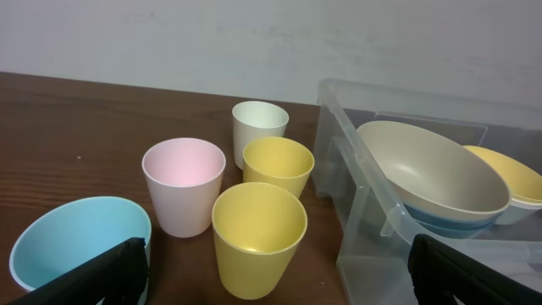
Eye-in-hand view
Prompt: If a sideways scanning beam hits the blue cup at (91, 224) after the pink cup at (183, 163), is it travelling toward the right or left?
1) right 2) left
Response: 2) left

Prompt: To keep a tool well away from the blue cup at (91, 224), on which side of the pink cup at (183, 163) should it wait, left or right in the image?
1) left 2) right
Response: 2) right

